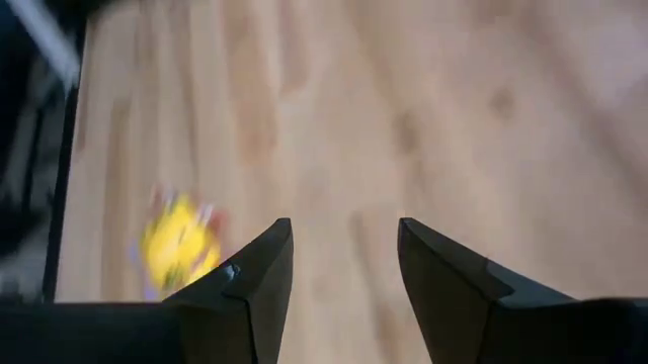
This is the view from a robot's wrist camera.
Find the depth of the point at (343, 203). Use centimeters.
24.8 centimetres
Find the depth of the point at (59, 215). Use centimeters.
37.2 centimetres
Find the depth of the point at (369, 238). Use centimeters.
23.3 centimetres
